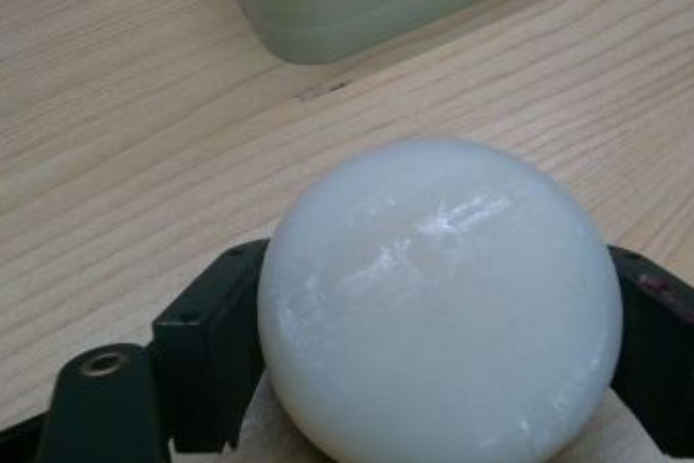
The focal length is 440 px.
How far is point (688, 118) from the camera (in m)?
0.136
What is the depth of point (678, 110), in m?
0.137
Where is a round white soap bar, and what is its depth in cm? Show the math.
Position in the image: (441, 309)
Endpoints: (260, 312), (619, 312)
Apparent size = 619 - 260 = 359 px
True size: about 6.0 cm
Depth = focal length * true size / apparent size = 440 * 6.0 / 359 = 7.4 cm
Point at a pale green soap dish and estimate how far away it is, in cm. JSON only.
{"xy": [313, 31], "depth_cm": 13.9}
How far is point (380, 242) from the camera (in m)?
0.073
